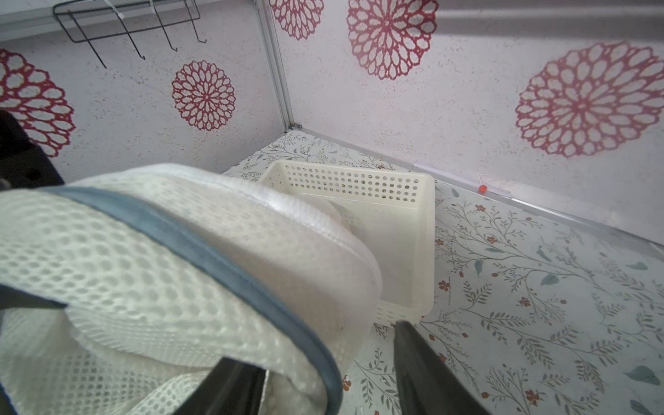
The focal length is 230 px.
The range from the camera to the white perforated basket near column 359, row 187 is 0.500 m.
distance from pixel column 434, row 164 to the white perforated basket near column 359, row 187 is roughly 0.230 m
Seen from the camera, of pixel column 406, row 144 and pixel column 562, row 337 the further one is pixel column 406, row 144.
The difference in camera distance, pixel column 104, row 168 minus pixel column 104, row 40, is 0.078 m.
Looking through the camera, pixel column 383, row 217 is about 0.482 m away.
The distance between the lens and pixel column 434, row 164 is 0.589 m.
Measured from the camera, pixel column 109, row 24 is 0.452 m away.
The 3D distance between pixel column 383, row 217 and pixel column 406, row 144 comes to 0.234 m.
